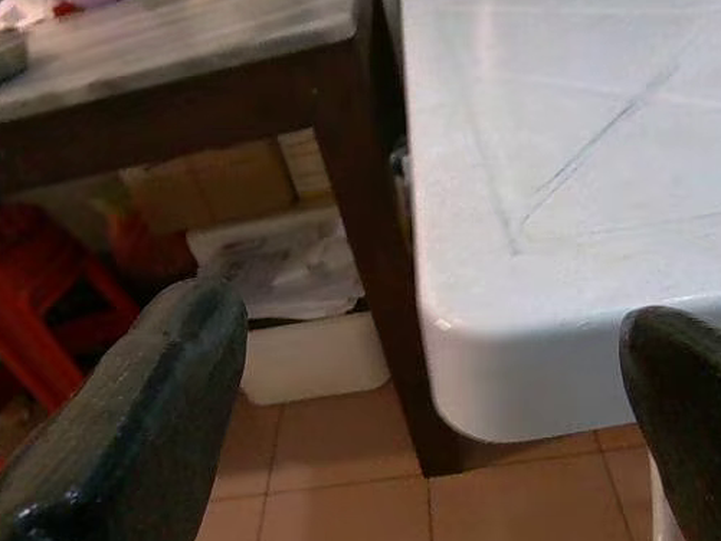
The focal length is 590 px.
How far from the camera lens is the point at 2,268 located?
89.6cm

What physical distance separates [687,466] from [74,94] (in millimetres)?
581

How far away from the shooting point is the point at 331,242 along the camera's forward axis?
1078 millimetres

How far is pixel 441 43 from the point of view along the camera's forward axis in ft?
1.20

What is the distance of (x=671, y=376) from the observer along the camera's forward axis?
0.271ft

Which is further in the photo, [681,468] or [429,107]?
[429,107]

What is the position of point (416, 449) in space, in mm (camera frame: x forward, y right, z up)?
(910, 89, -284)

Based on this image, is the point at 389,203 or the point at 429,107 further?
the point at 389,203

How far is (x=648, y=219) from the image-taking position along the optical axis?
164mm

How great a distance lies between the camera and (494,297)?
0.15 meters

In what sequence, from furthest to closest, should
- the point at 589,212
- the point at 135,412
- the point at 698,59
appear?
the point at 698,59 → the point at 589,212 → the point at 135,412

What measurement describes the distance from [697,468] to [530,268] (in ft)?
0.28

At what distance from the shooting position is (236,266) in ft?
3.63

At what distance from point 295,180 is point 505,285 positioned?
1.01 meters

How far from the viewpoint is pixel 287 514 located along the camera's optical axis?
0.96m

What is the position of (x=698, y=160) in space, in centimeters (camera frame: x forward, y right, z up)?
(18.5, 11.2, 3.6)

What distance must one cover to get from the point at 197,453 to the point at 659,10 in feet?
1.17

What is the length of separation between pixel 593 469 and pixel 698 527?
905mm

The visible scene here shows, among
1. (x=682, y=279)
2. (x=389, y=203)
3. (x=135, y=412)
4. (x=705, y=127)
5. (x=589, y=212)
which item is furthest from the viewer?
(x=389, y=203)

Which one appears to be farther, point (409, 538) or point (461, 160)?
point (409, 538)

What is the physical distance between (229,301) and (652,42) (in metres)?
0.28

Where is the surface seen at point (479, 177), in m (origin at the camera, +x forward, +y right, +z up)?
(0.206, 0.043, 0.033)

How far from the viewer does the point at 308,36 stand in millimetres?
498
